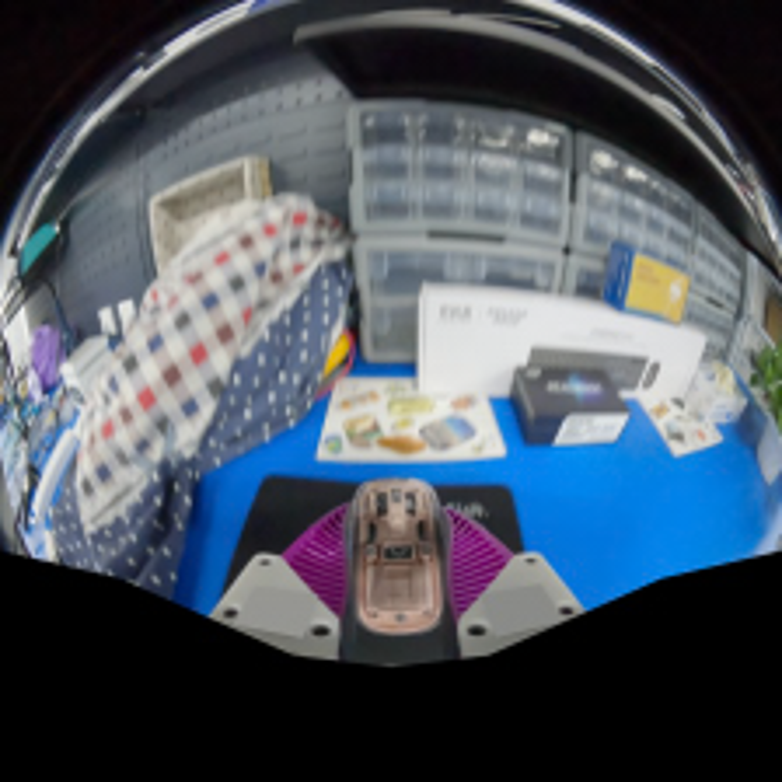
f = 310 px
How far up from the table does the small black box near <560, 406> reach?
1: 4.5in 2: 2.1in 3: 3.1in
2
